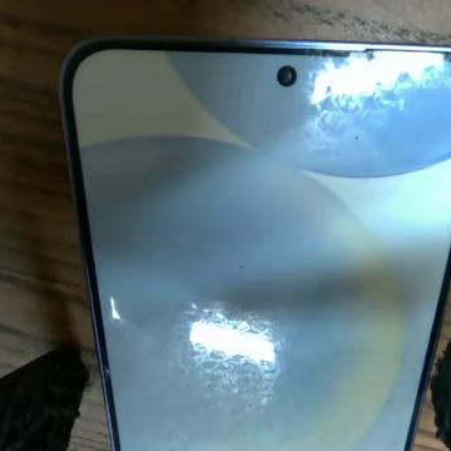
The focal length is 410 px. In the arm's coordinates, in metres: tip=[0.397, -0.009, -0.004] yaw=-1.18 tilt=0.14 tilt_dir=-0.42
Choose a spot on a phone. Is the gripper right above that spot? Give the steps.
Phone: pixel (276, 226)
Where the gripper would land: (260, 369)
Offset right in the picture ≈ 0.002 m
Offset up in the picture ≈ 0.037 m
Picture right, in the arm's axes = (cos(yaw), sin(yaw)) = (cos(-1.18), sin(-1.18)) = (0.381, -0.925)
Picture up, in the arm's axes = (-sin(yaw), cos(yaw)) = (0.925, 0.381)
Move = offset right · picture right + offset up · picture up = 0.002 · (0.381, -0.925) + 0.037 · (0.925, 0.381) = (0.035, 0.012) m
New position = tip + move = (0.397, -0.009) + (0.035, 0.012) = (0.432, 0.003) m
Length of the move = √(0.035² + 0.012²) = 0.037 m
Lined up (within 0.02 m)? 0.037 ≥ 0.02, so no
